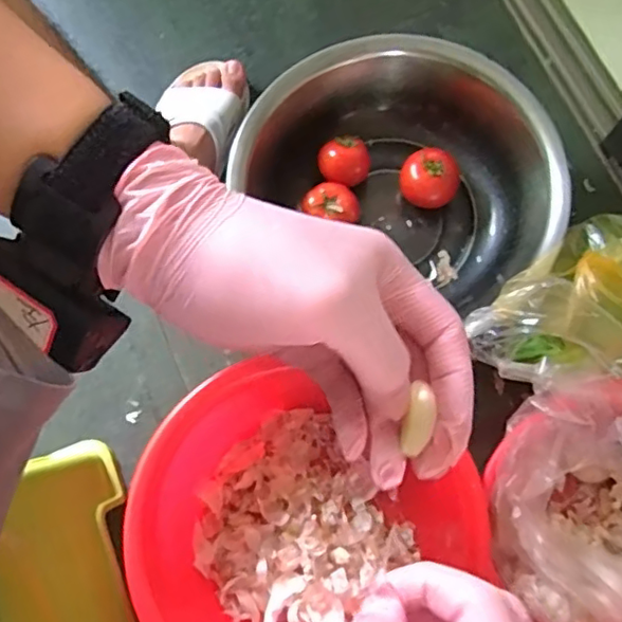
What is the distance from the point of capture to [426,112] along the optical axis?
0.792 meters

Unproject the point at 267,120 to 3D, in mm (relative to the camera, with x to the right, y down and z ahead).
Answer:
(-53, -233, 760)

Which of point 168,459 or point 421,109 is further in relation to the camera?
point 421,109

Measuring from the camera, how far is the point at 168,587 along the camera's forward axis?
64.4cm

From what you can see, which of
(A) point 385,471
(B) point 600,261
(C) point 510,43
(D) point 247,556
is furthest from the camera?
(C) point 510,43

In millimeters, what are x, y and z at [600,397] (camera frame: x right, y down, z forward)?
(276, 82, 596)

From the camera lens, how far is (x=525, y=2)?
89.9cm

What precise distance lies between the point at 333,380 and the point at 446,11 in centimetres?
77.3

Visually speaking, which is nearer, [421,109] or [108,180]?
[108,180]

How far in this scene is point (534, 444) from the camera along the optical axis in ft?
2.100

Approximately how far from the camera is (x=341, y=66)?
74.7 centimetres

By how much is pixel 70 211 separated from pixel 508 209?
631 millimetres

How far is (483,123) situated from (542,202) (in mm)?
121

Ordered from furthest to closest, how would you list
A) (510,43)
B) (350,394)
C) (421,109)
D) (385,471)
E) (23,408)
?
(510,43)
(421,109)
(23,408)
(350,394)
(385,471)

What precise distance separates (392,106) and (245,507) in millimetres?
519

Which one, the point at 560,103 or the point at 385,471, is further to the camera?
the point at 560,103

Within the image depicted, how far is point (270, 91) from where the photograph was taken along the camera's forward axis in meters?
0.735

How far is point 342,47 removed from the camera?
0.739 meters

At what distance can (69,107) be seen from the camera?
0.743ft

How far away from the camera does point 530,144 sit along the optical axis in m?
0.722

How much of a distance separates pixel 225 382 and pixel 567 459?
344mm

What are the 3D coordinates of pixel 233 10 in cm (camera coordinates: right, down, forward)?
(-11.2, -43.4, 89.9)

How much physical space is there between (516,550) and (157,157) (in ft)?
1.860
